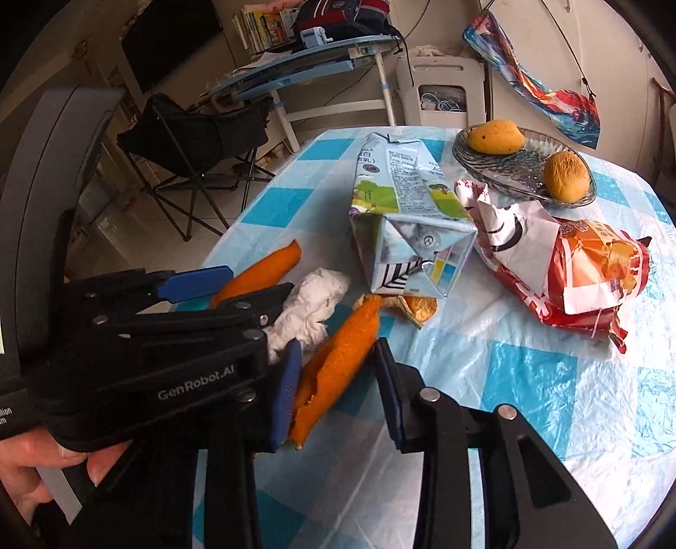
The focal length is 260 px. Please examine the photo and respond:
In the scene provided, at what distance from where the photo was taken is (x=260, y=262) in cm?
15.9

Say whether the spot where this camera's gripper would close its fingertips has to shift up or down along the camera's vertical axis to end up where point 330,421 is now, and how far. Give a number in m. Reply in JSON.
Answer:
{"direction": "down", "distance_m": 0.028}

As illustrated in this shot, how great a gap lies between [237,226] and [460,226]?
0.20 metres

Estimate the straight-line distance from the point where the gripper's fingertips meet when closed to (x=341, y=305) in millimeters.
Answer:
30

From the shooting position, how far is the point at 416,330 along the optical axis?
12.7 cm

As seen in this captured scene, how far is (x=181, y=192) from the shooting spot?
1621 mm

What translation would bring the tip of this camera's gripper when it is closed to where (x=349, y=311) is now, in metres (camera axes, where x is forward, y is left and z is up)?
(0.015, -0.005, 0.021)

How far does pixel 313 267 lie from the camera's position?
0.568 ft

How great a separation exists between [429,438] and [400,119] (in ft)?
4.11

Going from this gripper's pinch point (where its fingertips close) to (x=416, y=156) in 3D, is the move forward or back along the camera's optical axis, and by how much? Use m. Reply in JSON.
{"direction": "forward", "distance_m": 0.028}

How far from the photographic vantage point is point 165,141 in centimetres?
61.7

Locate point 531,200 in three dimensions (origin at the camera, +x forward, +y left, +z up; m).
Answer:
(0.136, -0.134, 0.057)

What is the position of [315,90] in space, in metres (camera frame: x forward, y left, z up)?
(1.110, 0.120, 1.040)

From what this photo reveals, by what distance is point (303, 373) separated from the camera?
10.6 cm

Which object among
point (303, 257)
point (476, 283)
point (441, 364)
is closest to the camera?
point (441, 364)

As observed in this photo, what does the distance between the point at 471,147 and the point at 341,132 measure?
6.90 inches

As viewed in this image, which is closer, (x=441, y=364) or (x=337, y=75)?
(x=441, y=364)

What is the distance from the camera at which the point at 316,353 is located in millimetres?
115

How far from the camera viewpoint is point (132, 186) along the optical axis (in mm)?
2685

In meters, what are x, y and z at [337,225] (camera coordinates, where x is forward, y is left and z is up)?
(0.193, 0.000, 0.044)

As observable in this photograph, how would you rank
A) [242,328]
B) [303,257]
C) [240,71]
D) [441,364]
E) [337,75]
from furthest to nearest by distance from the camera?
[337,75] → [240,71] → [303,257] → [441,364] → [242,328]

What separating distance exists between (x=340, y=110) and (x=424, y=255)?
4.056 feet

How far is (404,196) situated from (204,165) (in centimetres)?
88.3

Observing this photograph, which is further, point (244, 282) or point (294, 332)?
point (244, 282)

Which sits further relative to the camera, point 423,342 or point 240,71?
point 240,71

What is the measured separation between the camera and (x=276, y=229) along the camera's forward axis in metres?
0.21

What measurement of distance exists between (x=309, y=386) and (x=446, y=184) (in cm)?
12.5
